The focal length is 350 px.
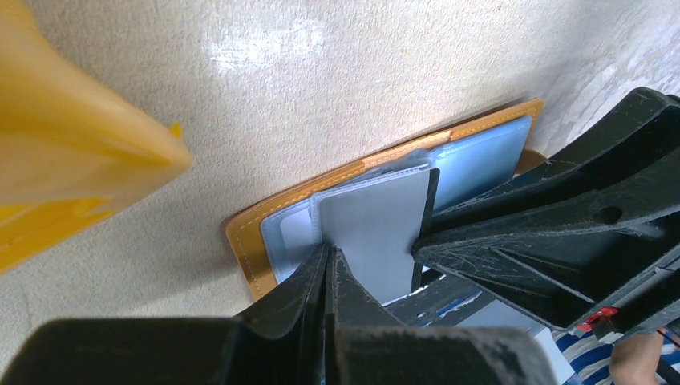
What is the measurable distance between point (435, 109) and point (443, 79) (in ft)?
0.042

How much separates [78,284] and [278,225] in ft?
0.207

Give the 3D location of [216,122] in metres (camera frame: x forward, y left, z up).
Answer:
(0.096, 0.036, 0.020)

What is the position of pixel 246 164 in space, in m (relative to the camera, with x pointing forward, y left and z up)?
(0.110, 0.032, 0.010)

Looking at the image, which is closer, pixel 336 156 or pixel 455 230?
pixel 336 156

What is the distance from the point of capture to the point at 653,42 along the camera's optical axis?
220mm

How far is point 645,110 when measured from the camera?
14.4 centimetres

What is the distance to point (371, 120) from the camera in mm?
128

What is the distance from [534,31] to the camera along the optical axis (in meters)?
0.148

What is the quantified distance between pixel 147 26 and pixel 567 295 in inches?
7.51

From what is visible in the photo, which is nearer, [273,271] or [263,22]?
[263,22]

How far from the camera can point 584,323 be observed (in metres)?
0.161

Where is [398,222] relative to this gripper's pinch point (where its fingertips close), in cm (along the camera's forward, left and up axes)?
(0.9, -3.2, 1.2)

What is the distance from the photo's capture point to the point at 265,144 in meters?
0.110

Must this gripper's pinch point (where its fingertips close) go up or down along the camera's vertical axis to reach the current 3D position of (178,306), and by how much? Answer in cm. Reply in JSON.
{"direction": "down", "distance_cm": 1.9}

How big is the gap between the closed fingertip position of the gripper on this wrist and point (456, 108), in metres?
0.084

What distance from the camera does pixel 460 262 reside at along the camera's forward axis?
16.4 centimetres

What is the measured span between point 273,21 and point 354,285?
0.074 meters

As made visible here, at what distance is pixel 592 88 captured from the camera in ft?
0.699

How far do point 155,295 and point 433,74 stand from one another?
0.427 ft

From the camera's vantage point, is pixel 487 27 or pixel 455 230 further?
pixel 455 230

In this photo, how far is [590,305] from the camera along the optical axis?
5.86 inches

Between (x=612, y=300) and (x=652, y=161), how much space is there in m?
0.061

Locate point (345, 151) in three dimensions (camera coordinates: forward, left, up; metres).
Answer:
(0.130, 0.000, 0.017)

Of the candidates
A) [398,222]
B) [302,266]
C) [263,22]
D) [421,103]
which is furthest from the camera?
[398,222]

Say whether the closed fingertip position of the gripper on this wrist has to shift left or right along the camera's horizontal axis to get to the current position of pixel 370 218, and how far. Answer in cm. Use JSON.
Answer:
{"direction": "right", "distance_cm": 1.9}

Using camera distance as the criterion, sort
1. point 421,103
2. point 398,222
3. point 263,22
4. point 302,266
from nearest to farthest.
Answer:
point 263,22 < point 302,266 < point 421,103 < point 398,222
